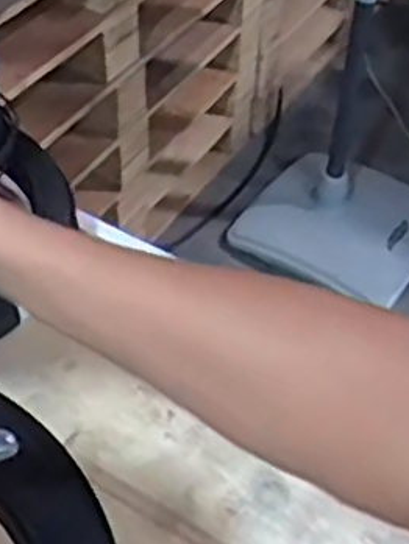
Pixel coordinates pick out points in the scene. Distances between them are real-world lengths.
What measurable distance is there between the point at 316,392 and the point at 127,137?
1310mm

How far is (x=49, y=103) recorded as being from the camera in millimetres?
1494

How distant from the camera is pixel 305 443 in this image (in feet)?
1.306

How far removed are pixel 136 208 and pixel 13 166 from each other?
0.896 m

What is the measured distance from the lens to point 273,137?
7.560 ft

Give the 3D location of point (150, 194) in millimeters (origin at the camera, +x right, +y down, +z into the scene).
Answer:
(-108, -158, 1902)

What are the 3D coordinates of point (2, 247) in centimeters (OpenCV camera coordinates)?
(-9.2, -1.2, 43.4)

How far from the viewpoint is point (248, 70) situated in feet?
6.733

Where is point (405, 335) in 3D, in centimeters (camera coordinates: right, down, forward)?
(8.1, 2.6, 38.6)

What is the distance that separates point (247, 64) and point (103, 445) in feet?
4.737

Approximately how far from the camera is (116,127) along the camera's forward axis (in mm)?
1613

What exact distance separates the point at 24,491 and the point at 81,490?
0.028 m

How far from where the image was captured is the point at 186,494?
69.2cm

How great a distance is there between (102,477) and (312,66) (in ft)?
5.884

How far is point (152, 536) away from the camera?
2.216ft

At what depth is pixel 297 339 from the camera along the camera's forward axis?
396mm

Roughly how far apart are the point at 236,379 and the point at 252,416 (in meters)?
0.018

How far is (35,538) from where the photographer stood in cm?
45.0
